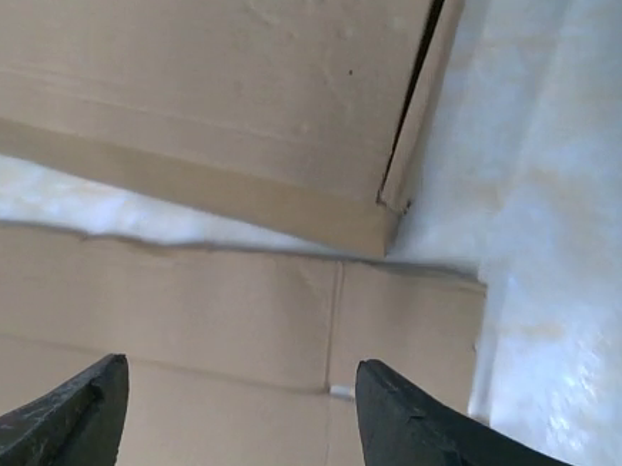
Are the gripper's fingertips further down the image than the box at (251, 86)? yes
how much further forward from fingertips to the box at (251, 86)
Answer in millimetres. 86
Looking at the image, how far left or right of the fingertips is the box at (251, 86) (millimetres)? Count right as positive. 5
